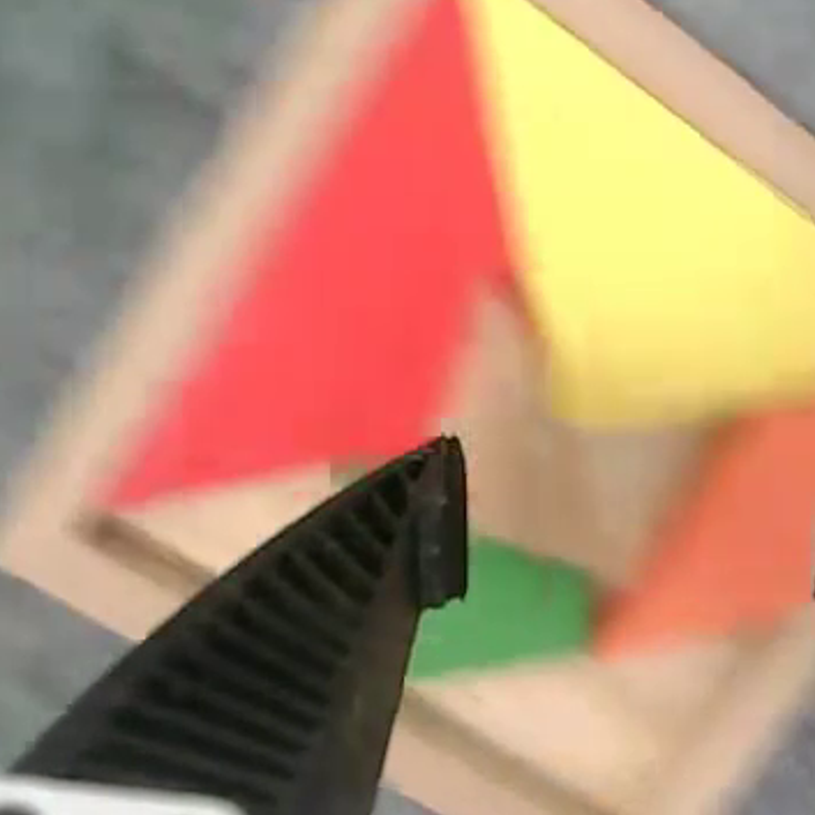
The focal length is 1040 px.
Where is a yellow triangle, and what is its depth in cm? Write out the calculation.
Location: (686, 294)
Edges: (550, 366), (717, 151)
Size in pixels = sqrt((717 - 550)^2 + (366 - 151)^2) = 272 px
Actual size: about 4.1 cm
Depth = focal length * actual size / size in pixels = 1040 * 4.1 / 272 = 15.7 cm
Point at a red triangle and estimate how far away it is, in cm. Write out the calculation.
Location: (326, 363)
Edges: (277, 234), (460, 340)
Size in pixels = sqrt((460 - 277)^2 + (340 - 234)^2) = 211 px
Actual size: about 3.1 cm
Depth = focal length * actual size / size in pixels = 1040 * 3.1 / 211 = 15.3 cm
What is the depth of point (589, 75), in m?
0.151
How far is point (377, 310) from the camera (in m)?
0.152
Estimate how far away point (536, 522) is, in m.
0.161
